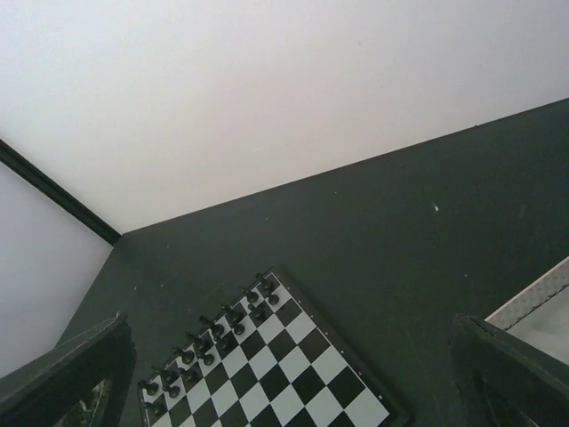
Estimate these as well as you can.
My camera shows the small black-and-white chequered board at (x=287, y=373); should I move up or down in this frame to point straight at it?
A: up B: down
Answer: B
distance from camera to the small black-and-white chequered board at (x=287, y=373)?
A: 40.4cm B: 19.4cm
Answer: A
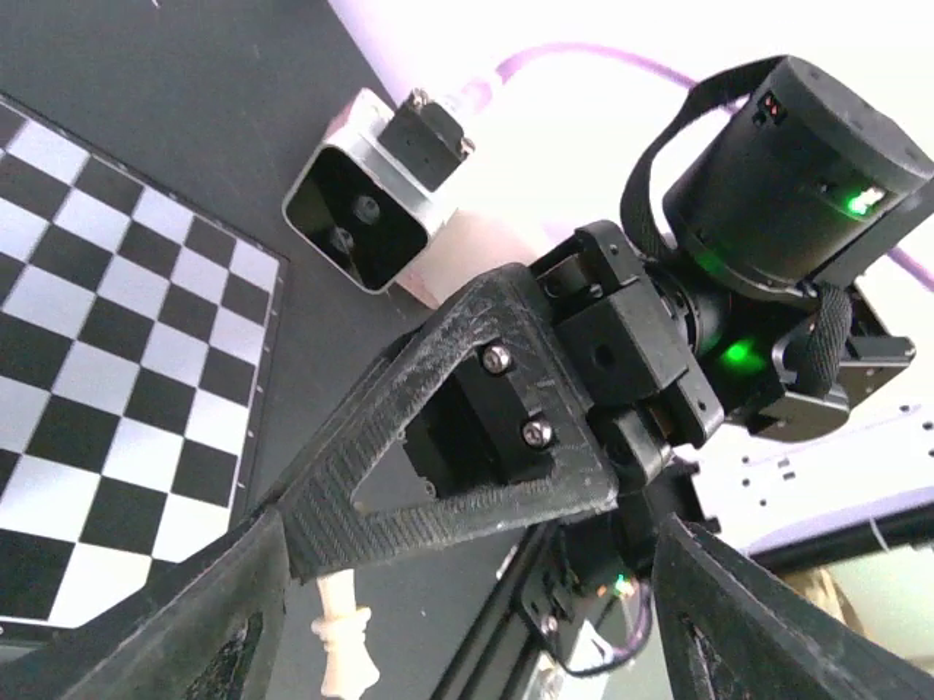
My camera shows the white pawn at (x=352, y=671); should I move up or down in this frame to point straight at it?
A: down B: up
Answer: A
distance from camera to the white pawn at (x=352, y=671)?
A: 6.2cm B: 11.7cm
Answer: B
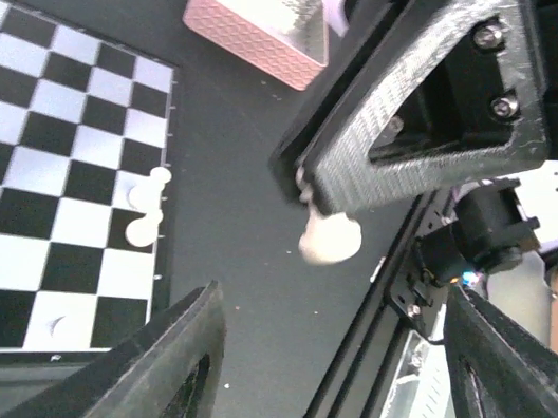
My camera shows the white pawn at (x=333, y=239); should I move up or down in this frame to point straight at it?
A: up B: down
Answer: A
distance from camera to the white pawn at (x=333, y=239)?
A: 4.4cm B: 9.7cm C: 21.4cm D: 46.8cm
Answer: B
